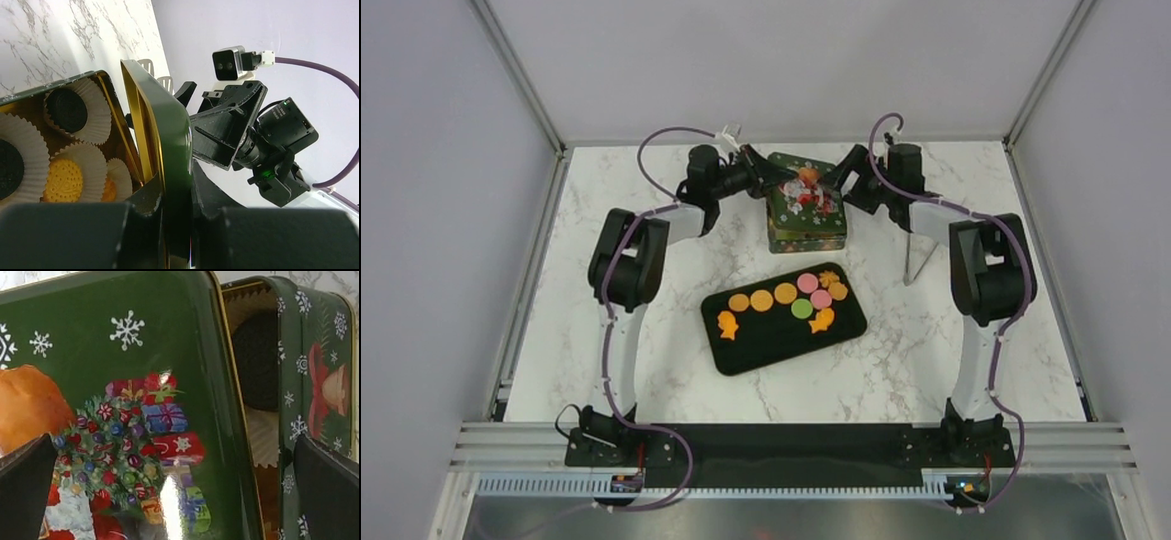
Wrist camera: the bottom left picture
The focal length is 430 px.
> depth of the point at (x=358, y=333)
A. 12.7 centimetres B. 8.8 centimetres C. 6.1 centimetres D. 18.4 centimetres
D. 18.4 centimetres
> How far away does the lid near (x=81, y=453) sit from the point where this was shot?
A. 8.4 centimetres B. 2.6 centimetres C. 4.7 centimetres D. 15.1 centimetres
D. 15.1 centimetres
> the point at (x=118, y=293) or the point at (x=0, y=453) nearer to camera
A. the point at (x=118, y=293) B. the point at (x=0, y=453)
A. the point at (x=118, y=293)
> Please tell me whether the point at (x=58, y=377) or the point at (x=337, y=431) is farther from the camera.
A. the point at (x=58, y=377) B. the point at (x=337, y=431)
B. the point at (x=337, y=431)
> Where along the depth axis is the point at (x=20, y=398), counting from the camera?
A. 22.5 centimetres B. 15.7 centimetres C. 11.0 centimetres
B. 15.7 centimetres
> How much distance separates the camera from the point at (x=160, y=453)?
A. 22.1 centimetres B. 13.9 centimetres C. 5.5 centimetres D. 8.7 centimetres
B. 13.9 centimetres
